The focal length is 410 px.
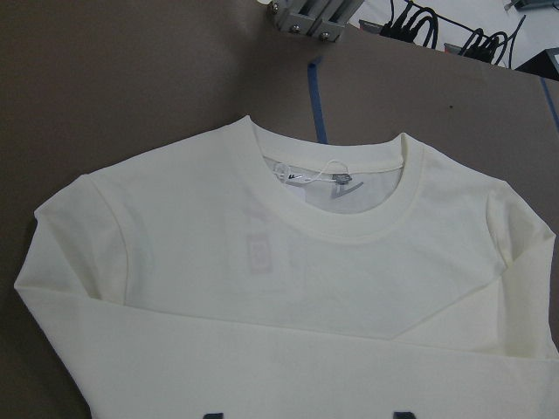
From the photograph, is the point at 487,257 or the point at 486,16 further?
the point at 486,16

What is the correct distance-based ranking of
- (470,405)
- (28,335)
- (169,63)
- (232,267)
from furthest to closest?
(470,405) → (169,63) → (232,267) → (28,335)

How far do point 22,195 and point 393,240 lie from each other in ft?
0.94

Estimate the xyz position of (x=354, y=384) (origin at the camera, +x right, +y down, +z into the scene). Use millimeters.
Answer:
(55, 128, 301)

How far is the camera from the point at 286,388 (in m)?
0.28

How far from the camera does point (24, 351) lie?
221 millimetres

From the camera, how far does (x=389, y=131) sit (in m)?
0.41

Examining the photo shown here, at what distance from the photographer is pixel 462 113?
0.47 m

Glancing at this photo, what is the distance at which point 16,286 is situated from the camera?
0.23 metres

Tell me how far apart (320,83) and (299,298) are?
20.5cm

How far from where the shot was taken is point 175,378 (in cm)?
24.9

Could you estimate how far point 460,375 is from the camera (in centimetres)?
34.8

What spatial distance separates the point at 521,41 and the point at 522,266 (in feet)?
1.97

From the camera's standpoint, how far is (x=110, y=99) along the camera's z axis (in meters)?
0.29

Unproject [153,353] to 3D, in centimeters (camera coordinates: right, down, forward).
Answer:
(-7.7, 8.7, 24.8)

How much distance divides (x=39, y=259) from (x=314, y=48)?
298mm

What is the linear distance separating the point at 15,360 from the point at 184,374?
93 millimetres

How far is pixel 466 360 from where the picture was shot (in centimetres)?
35.6

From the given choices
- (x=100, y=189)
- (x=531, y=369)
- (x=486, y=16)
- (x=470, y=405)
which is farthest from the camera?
(x=486, y=16)

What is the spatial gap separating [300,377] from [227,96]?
224mm

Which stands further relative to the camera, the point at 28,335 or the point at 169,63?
the point at 169,63

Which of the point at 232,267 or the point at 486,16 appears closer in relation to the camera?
the point at 232,267

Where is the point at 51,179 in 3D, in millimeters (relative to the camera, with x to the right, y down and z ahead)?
(-143, -20, 255)
